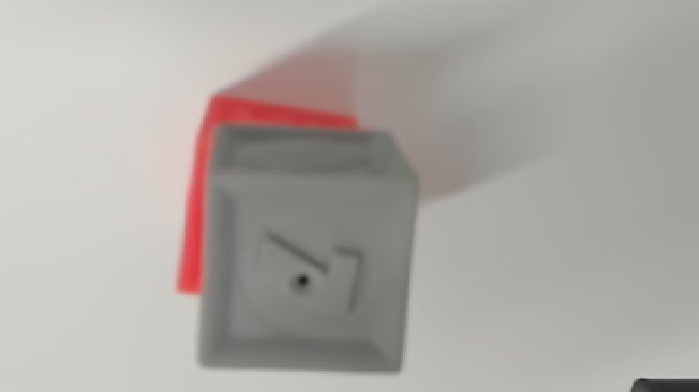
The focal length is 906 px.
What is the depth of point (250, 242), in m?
0.228
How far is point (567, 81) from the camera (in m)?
0.323
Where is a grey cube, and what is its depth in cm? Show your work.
Position in the image: (305, 250)
Opposite edges: (206, 244), (410, 254)
Span in the image = sqrt((410 - 206)**2 + (254 - 244)**2) = 204 px
Actual span ~ 5.1 cm
Depth = focal length * actual span / span in the image = 906 * 5.1 / 204 = 22.6 cm
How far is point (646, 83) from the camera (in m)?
0.323
